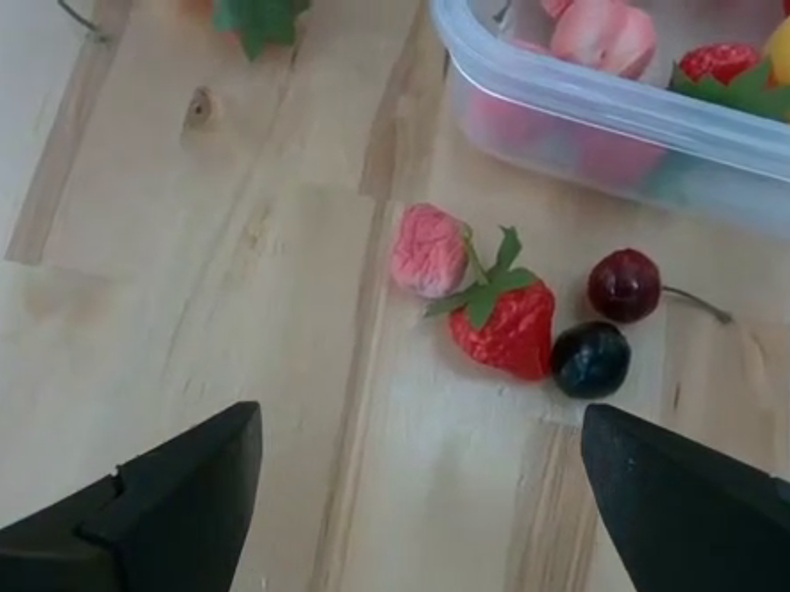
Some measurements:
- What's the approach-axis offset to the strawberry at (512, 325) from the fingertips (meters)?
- Looks like 0.058 m.
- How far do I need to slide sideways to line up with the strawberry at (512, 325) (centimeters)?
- Close to 2.9 cm to the right.
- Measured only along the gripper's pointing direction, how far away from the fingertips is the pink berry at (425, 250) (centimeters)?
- That'd be 7.7 cm.
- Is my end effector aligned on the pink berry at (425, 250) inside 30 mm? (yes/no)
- Yes
